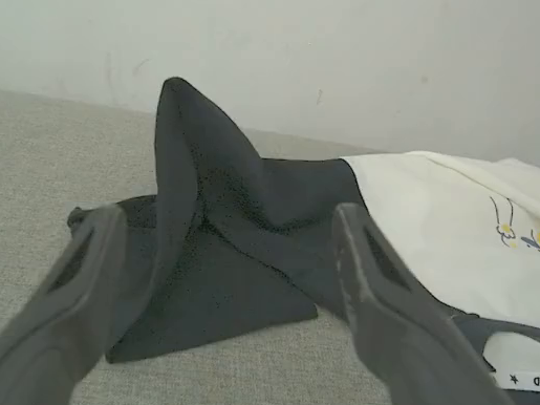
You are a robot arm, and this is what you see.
Query: Distance between pixel <282, 308> and pixel <275, 211> please
(A) 0.145m
(B) 0.066m
Result: B
Query: What's the distance from my viewpoint to pixel <501, 67>?
(A) 0.637m
(B) 0.336m
(C) 0.093m
(D) 0.177m
Result: A
Query: What is the distance between the camera and pixel <275, 211>?
(A) 0.571m
(B) 0.325m
Result: B
Query: Estimate the camera's range to pixel <203, 303>.
(A) 1.026m
(B) 0.275m
(C) 0.142m
(D) 0.531m
Result: B
Query: From where this photo was taken, how far away is pixel <98, 341>?
(A) 0.084m
(B) 0.049m
Result: A
Query: What is the direct line distance between pixel <203, 303> and pixel <501, 67>?
(A) 0.530m
(B) 3.546m
(C) 1.881m
(D) 0.998m
Result: A
Query: Estimate depth: pixel <380, 256>.
(A) 0.172m
(B) 0.049m
(C) 0.322m
(D) 0.092m
Result: D
Query: What's the range from the camera to pixel <218, 276>?
(A) 0.292m
(B) 0.536m
Result: A
